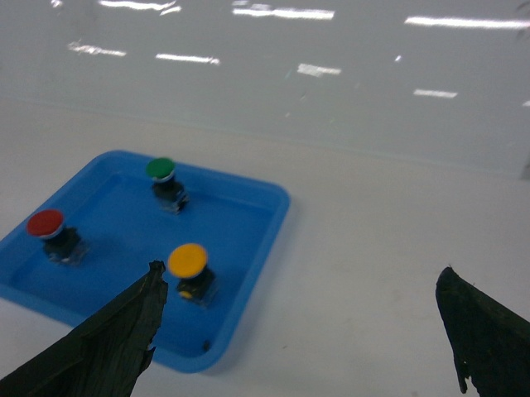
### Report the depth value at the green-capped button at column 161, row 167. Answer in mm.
425 millimeters.

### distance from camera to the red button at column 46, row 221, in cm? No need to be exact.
37 centimeters.

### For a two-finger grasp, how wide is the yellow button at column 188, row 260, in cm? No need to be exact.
4 centimeters.

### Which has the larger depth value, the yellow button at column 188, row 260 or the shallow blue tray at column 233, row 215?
The shallow blue tray.

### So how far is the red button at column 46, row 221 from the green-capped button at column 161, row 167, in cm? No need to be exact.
14 centimeters.

